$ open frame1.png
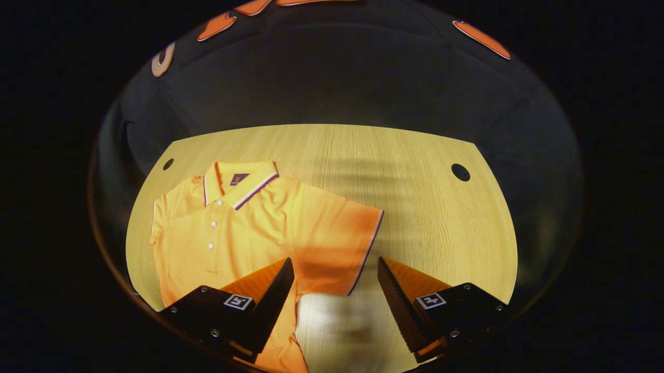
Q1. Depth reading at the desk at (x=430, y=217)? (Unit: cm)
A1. 22.8cm, roughly.

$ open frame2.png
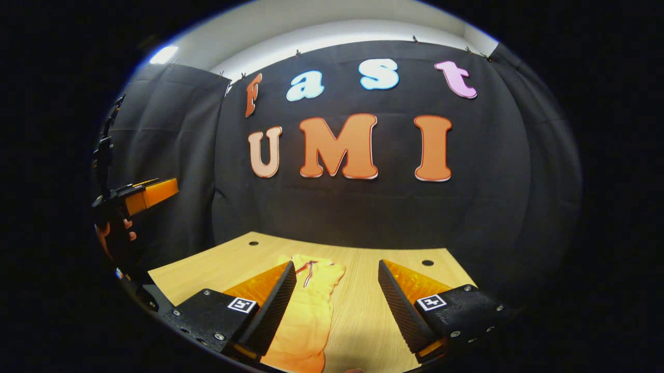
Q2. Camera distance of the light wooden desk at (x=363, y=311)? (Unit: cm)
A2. 31.1cm or so.

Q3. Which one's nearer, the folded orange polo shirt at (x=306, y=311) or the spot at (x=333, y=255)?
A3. That would be the folded orange polo shirt at (x=306, y=311).

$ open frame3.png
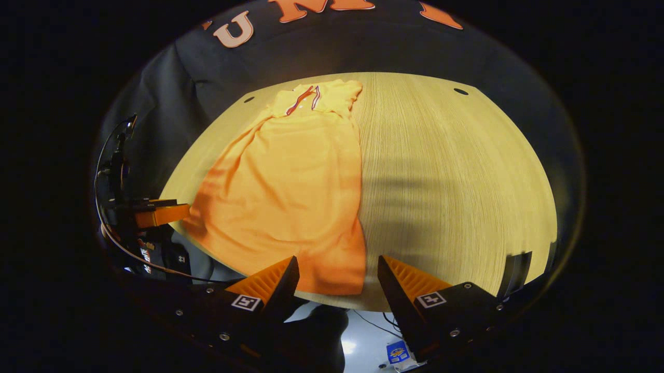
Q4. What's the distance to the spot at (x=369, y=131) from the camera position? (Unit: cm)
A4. It's 27.0cm away.

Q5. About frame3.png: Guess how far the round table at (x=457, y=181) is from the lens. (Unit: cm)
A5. Close to 19.1cm.

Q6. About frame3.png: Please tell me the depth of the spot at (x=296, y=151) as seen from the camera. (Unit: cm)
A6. The camera is 25.2cm from the spot at (x=296, y=151).

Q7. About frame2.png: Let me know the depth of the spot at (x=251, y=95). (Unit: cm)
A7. About 87.2cm from the camera.

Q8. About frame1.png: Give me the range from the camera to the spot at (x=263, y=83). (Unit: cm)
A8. 27.7cm, roughly.

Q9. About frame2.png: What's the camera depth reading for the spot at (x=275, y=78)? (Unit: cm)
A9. Somewhere near 79.8cm.

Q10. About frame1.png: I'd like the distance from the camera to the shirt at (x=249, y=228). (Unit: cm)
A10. The shirt at (x=249, y=228) sits about 22.9cm away.

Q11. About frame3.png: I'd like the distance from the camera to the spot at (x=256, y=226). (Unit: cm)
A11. 19.6cm, roughly.

